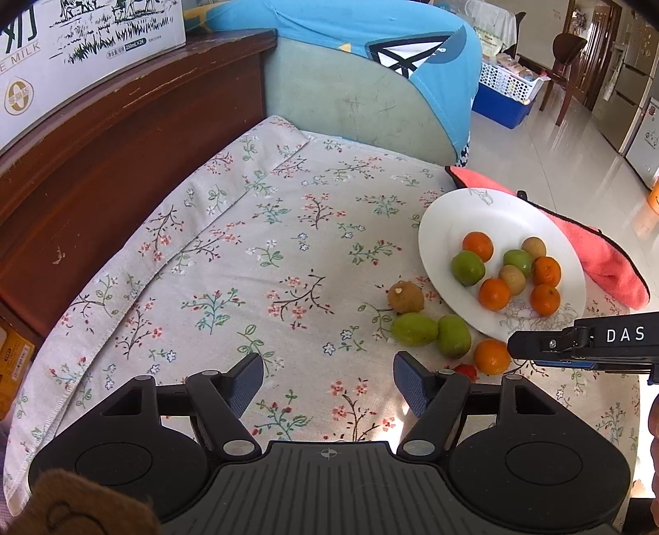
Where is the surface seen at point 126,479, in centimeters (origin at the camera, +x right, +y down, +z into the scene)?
(-4.2, 4.0, 4.3)

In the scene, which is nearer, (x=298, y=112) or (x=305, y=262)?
(x=305, y=262)

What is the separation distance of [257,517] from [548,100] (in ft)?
10.15

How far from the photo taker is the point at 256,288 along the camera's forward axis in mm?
266

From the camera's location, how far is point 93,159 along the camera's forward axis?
0.618 ft

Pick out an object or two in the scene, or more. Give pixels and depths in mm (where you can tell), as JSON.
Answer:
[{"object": "flowered cloth", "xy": [247, 247], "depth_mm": 297}, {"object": "dark wooden ledge", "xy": [124, 136], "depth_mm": 210}, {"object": "white carton", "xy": [82, 45]}]

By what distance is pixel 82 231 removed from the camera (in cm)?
20.4

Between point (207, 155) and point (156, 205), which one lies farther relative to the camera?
point (207, 155)

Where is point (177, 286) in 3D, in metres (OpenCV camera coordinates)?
(-0.146, 0.001, 0.268)

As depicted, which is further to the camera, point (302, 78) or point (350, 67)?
point (302, 78)

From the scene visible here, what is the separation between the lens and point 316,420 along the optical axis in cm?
20.3

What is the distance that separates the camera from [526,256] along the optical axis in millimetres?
262

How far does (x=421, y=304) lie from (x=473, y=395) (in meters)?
0.16

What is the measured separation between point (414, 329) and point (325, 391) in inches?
3.18

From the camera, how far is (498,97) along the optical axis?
4.261ft

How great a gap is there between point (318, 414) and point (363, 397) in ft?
0.12

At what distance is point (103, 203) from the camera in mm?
218

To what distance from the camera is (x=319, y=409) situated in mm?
208
